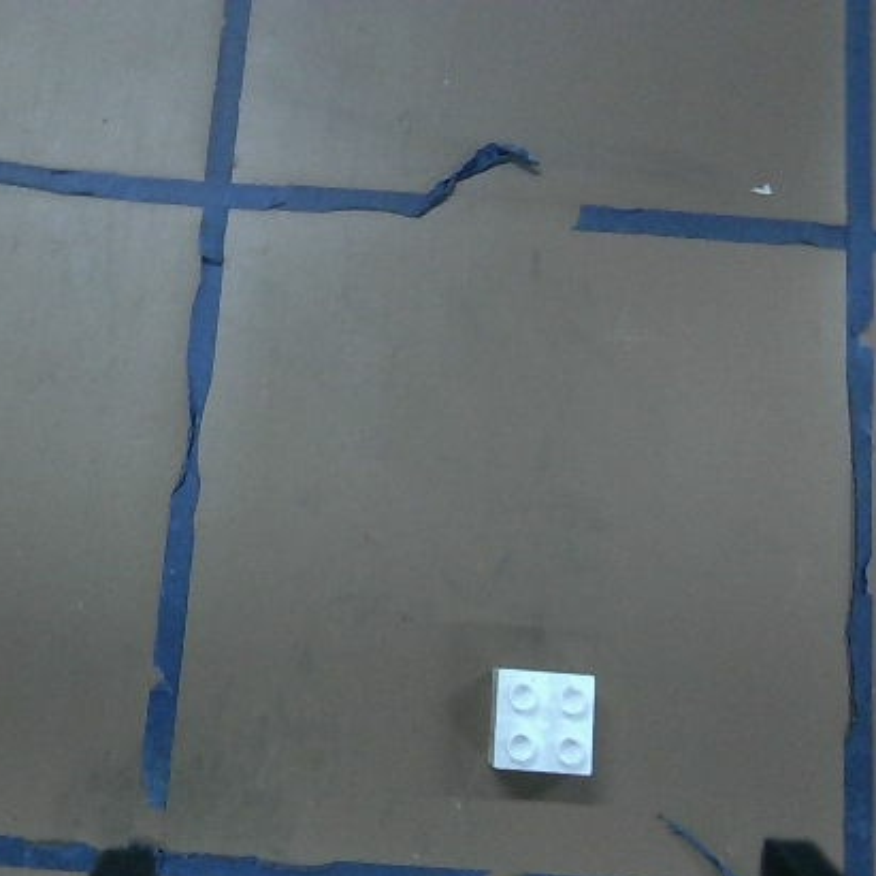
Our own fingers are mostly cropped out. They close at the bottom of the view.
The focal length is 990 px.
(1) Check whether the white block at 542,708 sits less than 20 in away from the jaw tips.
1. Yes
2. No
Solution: 1
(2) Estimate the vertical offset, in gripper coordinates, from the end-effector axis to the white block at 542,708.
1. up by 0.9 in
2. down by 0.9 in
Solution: 2
